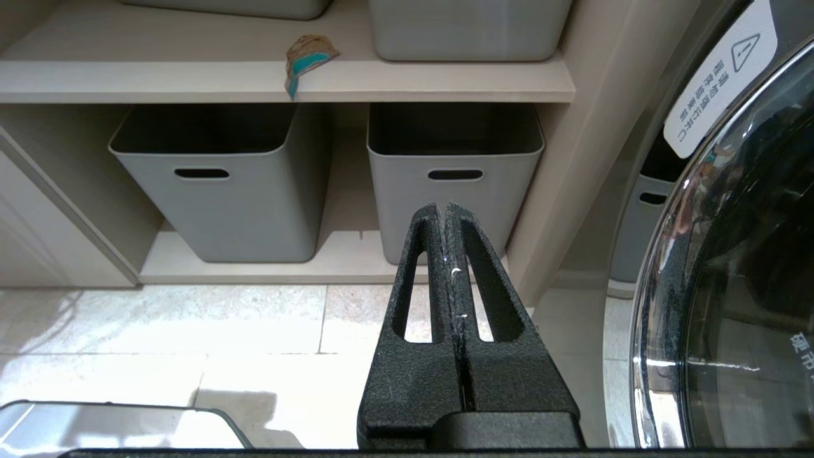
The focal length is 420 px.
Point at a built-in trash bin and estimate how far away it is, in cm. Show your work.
Position in the image: (462, 161)
Endpoints: (373, 183), (528, 183)
Size in the image = 528 - 373 = 155 px
Real size ~ 23.5 cm
Depth = focal length * real size / size in the image = 420 * 23.5 / 155 = 63.7 cm
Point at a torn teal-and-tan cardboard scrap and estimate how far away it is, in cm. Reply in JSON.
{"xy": [312, 49], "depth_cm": 50.1}
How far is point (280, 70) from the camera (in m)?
0.515
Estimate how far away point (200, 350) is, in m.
0.749
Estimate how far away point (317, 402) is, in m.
0.696
